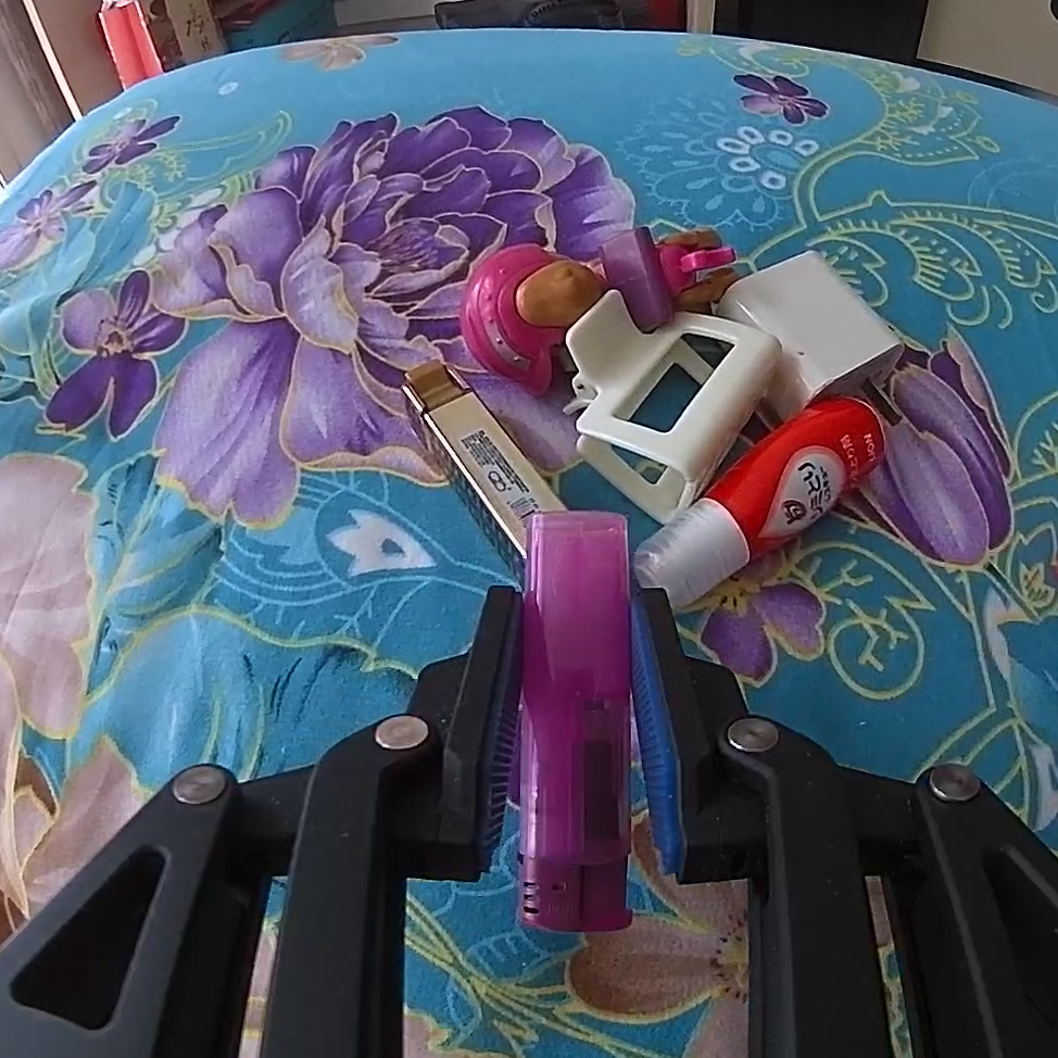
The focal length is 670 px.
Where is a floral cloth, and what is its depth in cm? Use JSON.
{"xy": [130, 520], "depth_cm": 17.4}
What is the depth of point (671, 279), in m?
0.179
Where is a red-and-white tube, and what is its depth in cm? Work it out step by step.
Pixel: (794, 477)
Edge pixels: (731, 467), (792, 537)
Span in the image = sqrt((792 - 731)^2 + (537 - 467)^2) = 93 px
Physical span ≈ 2.3 cm
Depth = focal length * physical span / span in the image = 670 * 2.3 / 93 = 16.6 cm
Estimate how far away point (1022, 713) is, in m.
0.133
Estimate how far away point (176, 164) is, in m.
0.290
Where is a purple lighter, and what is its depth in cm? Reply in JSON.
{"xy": [577, 555], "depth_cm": 12.3}
